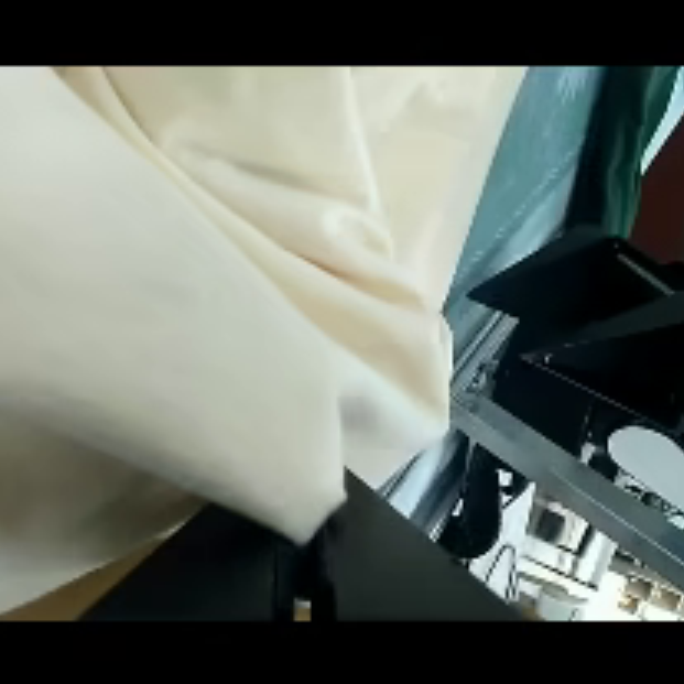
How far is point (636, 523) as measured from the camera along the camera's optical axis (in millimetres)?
436

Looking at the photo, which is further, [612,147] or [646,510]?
[612,147]

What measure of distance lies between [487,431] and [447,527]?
14.1 cm

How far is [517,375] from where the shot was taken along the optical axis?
1.787ft

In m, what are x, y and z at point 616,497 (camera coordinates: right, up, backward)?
(0.156, -0.088, -0.455)

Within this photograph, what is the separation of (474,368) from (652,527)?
157mm

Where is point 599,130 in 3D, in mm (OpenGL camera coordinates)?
(229, 188, -718)

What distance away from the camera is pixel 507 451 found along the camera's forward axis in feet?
1.63

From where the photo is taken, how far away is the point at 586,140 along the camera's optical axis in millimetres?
697

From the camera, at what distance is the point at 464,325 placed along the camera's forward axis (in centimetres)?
53.8

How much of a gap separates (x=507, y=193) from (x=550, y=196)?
12.6 cm

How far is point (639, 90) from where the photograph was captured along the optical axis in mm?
716

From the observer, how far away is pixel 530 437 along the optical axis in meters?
0.50

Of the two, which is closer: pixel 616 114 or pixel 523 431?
pixel 523 431

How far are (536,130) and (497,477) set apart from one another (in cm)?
25.3

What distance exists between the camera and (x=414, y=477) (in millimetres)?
526

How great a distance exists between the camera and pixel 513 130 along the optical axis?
51.2 cm

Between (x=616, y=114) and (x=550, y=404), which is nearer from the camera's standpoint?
(x=550, y=404)

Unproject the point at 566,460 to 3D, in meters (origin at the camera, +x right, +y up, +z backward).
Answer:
(0.135, -0.072, -0.483)

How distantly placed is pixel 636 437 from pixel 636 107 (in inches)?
14.55

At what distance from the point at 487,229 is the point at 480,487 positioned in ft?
0.64
